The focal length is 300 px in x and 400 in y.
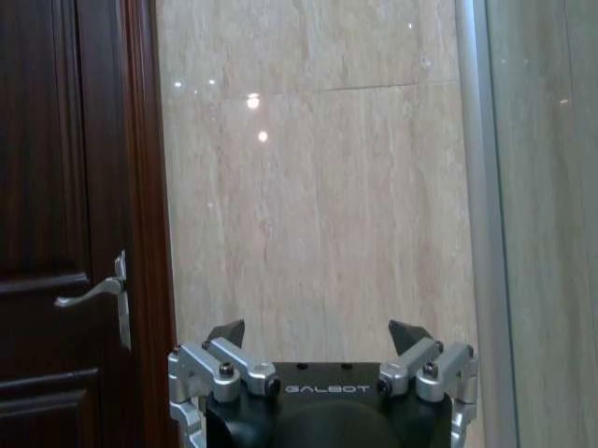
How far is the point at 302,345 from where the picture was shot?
51.2cm

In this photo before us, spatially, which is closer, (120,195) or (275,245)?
(275,245)

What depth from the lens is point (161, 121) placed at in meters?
0.487

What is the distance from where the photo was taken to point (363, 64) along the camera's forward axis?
1.726ft

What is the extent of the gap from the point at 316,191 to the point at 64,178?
49.6cm

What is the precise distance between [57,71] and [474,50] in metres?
0.779

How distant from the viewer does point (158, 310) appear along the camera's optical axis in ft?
1.560

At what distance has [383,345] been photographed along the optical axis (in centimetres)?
52.3

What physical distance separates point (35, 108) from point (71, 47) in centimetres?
11.4

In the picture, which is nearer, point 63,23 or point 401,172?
point 401,172

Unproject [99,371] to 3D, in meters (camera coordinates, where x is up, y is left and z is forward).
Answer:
(-0.211, 0.400, 0.583)

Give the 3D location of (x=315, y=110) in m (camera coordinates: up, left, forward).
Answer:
(0.152, -0.021, 0.519)

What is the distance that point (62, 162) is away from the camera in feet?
1.915

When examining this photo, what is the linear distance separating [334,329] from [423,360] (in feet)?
1.254

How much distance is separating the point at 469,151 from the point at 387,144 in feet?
0.481

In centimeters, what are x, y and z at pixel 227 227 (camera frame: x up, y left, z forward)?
(0.1, 12.7, 50.6)

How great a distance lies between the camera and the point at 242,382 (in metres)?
0.133

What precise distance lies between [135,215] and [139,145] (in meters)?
0.085

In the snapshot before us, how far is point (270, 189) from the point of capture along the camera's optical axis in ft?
1.678

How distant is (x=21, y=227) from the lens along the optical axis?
1.898 feet

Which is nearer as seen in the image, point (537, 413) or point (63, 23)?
point (537, 413)
